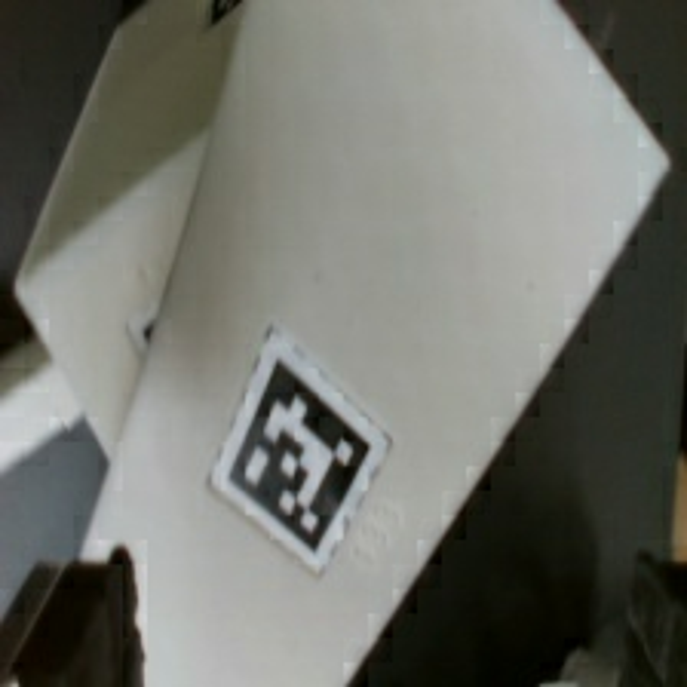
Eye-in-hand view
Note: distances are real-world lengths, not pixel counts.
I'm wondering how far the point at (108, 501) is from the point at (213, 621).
Approx. 2.6 centimetres.
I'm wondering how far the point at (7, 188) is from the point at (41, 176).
Approx. 1.6 centimetres.
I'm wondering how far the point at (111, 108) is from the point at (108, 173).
Approx. 3.8 centimetres.
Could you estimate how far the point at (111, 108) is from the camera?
Approx. 15.2 centimetres.
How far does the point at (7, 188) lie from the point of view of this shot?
Approx. 23.3 centimetres.
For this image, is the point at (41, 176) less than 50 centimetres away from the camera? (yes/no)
Yes.
